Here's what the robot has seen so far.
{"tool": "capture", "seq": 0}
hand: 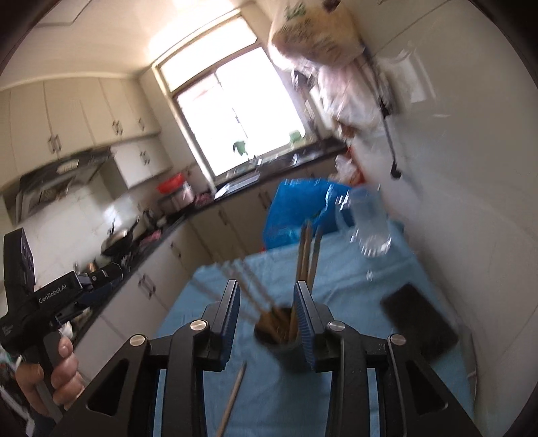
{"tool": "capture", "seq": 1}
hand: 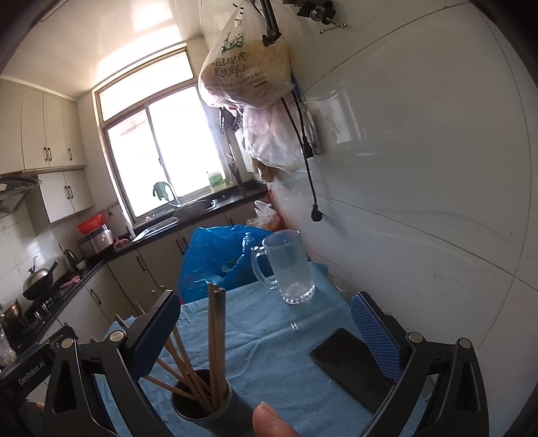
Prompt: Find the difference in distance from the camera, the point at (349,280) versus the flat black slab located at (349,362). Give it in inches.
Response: Compared with the flat black slab located at (349,362), the point at (349,280) is farther from the lens by 13.9 inches.

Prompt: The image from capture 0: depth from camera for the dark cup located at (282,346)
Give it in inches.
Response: The camera is separated from the dark cup located at (282,346) by 9.5 inches.

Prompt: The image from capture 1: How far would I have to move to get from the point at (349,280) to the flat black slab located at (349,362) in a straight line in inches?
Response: Taking depth into account, the point at (349,280) and the flat black slab located at (349,362) are 15.0 inches apart.

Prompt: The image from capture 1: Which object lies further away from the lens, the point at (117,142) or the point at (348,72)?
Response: Of the point at (117,142) and the point at (348,72), the one farther from the camera is the point at (117,142).

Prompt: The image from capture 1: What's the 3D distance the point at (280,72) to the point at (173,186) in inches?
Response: The point at (280,72) and the point at (173,186) sit about 70.6 inches from each other.

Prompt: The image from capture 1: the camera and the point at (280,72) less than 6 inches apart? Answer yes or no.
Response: No

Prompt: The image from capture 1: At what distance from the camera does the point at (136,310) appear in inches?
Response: Seen from the camera, the point at (136,310) lies at a depth of 59.1 inches.

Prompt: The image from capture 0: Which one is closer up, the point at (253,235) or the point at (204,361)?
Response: Between the point at (204,361) and the point at (253,235), the nearer to the camera turns out to be the point at (204,361).

